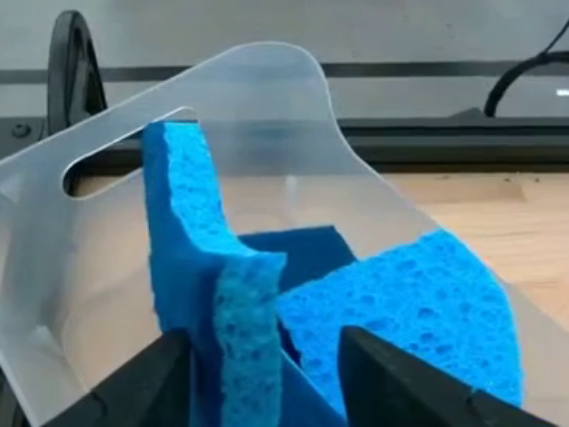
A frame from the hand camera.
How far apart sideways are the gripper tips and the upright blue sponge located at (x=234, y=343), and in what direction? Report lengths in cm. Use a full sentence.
To be in line with the upright blue sponge located at (x=234, y=343), the fingertips should slide 0.6 centimeters to the left.
